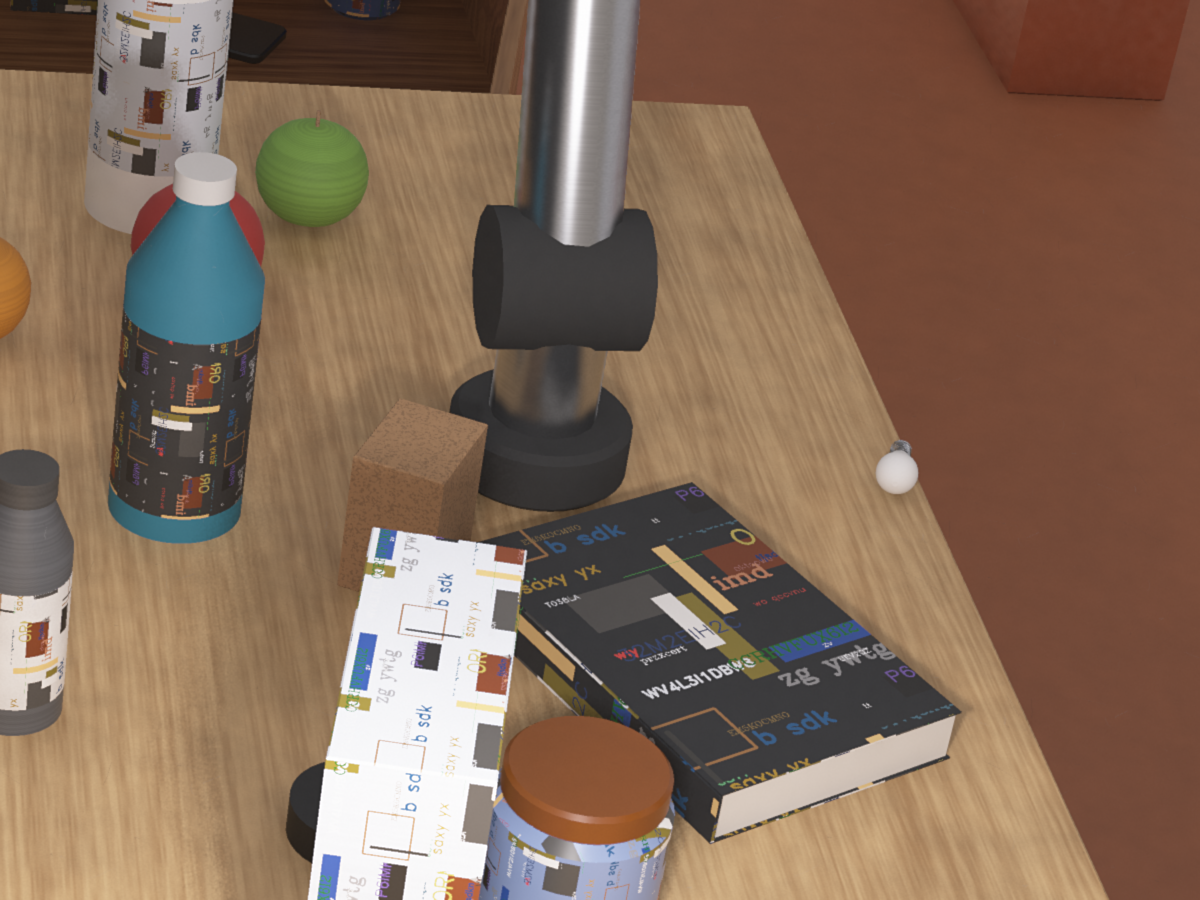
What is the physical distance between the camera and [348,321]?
1.921 m

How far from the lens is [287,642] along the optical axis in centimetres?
165.3

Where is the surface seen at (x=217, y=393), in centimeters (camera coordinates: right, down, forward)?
(-18.9, -2.8, 166.8)

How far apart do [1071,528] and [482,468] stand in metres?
1.821

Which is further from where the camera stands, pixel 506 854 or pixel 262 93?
pixel 262 93

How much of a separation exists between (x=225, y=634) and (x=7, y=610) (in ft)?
0.508

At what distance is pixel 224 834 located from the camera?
4.996 feet

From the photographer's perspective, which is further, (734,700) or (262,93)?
(262,93)

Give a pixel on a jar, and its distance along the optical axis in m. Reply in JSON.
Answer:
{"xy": [579, 814], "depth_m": 1.396}

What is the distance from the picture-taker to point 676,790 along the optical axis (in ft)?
5.184

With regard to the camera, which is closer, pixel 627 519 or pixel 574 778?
pixel 574 778

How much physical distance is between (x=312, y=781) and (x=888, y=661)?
305 millimetres

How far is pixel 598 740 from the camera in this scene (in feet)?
4.725

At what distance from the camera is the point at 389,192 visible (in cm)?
205.8

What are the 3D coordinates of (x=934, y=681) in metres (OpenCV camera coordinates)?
(0.169, 0.117, 1.704)

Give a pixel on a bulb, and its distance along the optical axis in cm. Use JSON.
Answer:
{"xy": [897, 469], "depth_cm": 183.4}

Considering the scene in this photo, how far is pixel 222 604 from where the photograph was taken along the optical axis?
167.2 cm

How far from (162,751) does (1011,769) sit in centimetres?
41.3

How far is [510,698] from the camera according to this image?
64.58 inches
